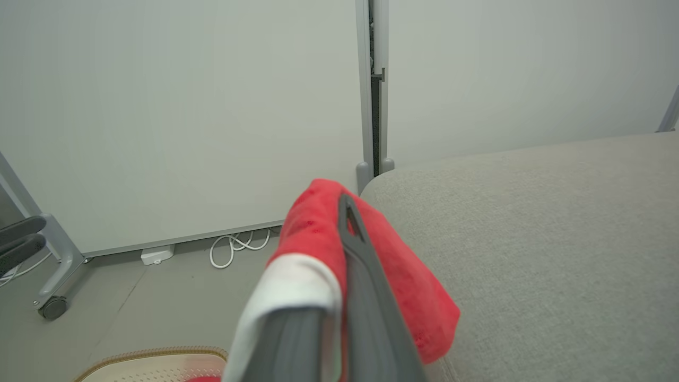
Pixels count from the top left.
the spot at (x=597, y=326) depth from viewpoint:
19.7 centimetres.
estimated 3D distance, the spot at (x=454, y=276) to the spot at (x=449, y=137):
62.1 centimetres.
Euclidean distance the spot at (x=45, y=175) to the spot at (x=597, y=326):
112.3 centimetres.
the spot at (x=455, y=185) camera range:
40.3 centimetres.
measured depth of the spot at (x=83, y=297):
74.6 centimetres.
